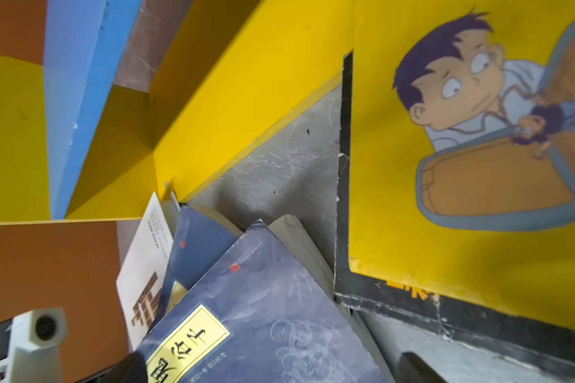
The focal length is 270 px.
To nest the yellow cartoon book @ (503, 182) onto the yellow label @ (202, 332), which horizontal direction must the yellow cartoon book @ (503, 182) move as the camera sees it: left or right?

left

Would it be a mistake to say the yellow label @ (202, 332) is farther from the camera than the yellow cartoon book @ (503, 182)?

no

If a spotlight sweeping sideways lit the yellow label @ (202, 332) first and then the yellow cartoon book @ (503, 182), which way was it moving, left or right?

right

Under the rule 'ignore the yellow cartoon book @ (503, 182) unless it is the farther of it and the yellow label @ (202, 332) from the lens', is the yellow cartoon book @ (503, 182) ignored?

yes

